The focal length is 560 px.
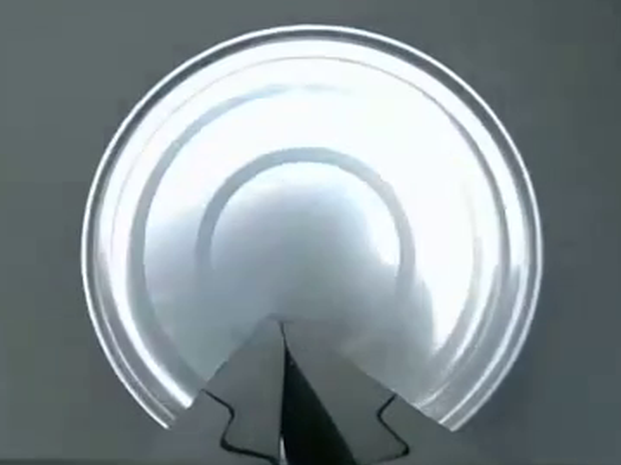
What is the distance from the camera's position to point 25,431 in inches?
5.24

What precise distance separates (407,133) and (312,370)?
0.072 metres

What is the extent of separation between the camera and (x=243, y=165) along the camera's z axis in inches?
5.29

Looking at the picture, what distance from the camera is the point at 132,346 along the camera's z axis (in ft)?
0.438

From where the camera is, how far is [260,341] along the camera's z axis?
0.094 metres

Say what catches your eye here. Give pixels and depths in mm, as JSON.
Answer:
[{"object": "lone silver-topped can", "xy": [310, 229], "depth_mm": 137}]

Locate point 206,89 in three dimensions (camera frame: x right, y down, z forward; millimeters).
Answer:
(-25, -34, 132)

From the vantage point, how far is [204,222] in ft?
0.440

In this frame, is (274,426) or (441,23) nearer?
(274,426)

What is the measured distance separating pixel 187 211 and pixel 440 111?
0.064 metres

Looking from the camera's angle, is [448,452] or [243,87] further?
[243,87]

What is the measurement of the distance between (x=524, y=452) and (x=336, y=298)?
5.9cm

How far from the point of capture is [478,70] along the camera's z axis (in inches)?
5.41

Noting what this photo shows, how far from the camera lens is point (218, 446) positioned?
0.060m

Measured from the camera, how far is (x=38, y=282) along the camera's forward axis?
0.432 feet

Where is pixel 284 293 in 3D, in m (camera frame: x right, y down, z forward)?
(-0.007, 0.015, 0.137)
